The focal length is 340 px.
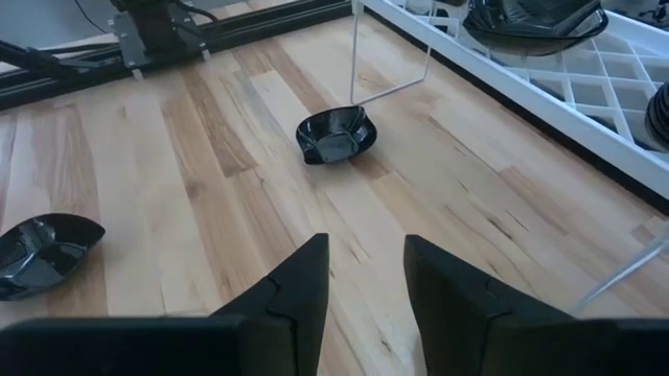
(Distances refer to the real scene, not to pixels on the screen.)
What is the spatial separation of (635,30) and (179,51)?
541mm

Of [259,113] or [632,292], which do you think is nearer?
[632,292]

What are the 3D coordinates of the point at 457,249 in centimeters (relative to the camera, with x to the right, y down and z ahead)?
(11.2, 5.4, 31.0)

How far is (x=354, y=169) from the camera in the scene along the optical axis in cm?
36.9

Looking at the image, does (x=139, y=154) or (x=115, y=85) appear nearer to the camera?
(x=139, y=154)

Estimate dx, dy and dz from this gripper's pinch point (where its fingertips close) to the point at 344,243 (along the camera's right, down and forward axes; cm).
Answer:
(-0.1, 3.1, 20.3)

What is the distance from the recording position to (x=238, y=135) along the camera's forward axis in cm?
40.6

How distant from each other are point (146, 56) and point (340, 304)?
0.465 meters

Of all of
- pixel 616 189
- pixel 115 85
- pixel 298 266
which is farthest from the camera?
pixel 115 85

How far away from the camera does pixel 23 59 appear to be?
44.9cm

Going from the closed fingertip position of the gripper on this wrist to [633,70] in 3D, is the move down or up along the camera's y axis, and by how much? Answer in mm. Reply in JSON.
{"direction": "up", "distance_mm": 102}

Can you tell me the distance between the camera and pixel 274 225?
0.323m

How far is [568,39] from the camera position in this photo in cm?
21.0

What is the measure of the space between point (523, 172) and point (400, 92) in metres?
0.187

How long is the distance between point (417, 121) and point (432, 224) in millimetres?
151

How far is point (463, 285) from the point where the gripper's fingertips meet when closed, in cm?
4.2

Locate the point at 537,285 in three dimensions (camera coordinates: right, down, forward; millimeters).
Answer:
(174, 82, 289)

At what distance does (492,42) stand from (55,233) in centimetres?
38.5

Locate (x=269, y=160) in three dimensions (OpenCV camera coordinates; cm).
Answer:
(-7.2, -3.2, 37.7)

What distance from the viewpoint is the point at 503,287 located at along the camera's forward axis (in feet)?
0.231

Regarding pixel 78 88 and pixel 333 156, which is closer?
pixel 333 156

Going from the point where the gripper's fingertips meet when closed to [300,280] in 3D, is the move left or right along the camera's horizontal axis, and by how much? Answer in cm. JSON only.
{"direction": "left", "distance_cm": 1.8}

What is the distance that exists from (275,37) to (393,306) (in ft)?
1.580

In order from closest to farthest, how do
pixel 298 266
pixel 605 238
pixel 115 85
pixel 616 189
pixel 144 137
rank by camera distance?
pixel 298 266, pixel 605 238, pixel 616 189, pixel 144 137, pixel 115 85

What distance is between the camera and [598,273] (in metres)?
0.296

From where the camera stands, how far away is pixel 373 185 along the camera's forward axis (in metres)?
0.356

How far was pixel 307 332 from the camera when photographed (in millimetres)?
72
